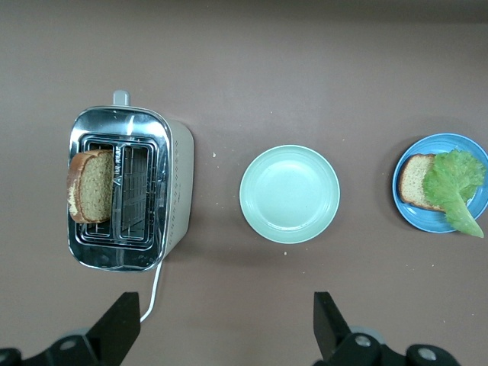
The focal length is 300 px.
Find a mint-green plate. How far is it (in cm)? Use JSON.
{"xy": [290, 192], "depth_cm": 60.3}
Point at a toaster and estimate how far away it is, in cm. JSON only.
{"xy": [151, 145], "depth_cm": 42.4}
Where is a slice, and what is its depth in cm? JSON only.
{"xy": [90, 174], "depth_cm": 40.6}
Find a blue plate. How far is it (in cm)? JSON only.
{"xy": [431, 221], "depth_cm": 59.8}
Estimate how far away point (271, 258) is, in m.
0.63
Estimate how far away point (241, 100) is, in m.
0.59
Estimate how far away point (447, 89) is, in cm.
58.2
